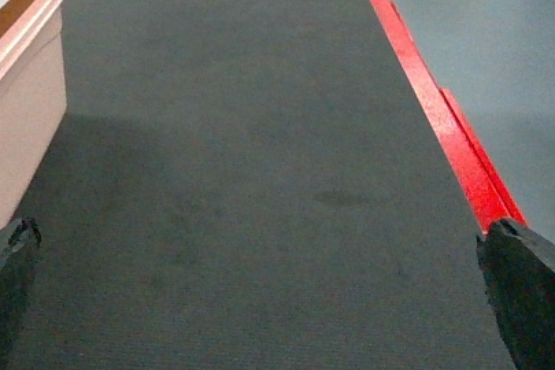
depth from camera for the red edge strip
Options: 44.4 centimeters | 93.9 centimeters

44.4 centimeters

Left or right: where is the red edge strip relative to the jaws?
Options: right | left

right

